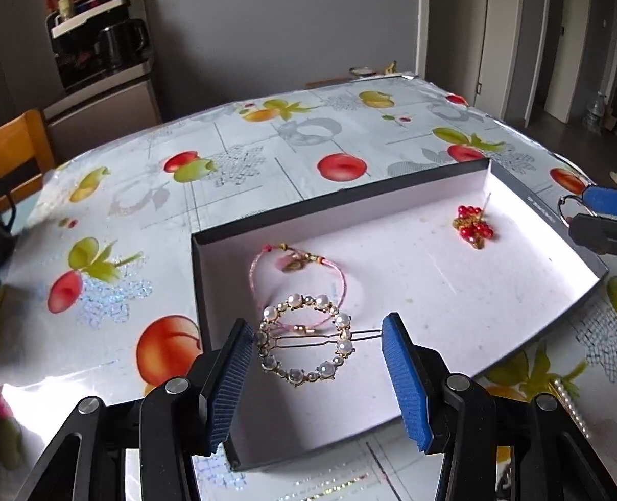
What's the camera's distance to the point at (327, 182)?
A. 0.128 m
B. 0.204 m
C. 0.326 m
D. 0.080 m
C.
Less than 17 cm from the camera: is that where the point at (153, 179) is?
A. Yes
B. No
B.
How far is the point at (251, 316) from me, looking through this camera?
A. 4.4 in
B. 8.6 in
B.
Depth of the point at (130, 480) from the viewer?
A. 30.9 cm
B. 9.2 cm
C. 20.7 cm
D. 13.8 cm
D.
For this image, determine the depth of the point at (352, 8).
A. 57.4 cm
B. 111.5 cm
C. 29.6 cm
B.
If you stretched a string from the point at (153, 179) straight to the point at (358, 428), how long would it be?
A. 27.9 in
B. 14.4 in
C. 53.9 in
B.
